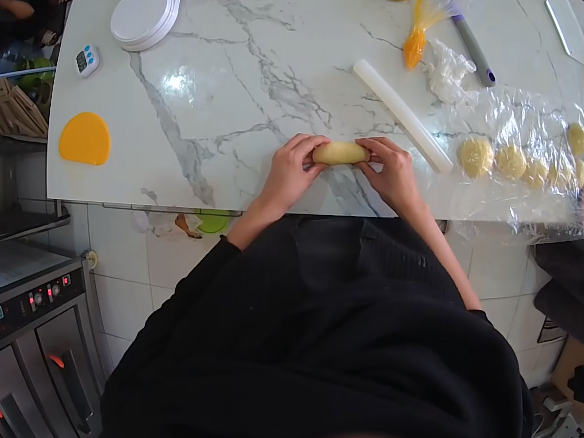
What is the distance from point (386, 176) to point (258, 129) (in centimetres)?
21.0

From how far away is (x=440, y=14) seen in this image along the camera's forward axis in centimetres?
38.6

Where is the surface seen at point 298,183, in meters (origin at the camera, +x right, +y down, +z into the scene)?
(0.010, -0.048, 0.415)

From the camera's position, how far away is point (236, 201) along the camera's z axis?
485 mm

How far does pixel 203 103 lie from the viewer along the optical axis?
1.519 feet

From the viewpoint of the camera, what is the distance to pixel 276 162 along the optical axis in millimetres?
409

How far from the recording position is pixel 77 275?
1.237m

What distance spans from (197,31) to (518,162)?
0.607m

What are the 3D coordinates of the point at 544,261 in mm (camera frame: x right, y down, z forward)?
(1329, 249, 1161)

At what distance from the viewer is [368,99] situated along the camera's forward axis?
443mm

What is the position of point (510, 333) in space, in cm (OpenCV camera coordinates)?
(131.5, 70.7, 137.0)

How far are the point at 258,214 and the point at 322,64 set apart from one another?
26.0 centimetres

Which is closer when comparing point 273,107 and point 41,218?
point 273,107

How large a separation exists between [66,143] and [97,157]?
0.103 metres

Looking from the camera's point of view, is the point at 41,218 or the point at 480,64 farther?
the point at 41,218

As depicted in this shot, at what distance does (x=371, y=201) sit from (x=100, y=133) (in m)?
0.512

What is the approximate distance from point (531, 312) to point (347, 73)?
179.0 centimetres

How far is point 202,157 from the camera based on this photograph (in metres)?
0.477

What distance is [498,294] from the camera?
1.333 m

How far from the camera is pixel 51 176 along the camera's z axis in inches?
19.91
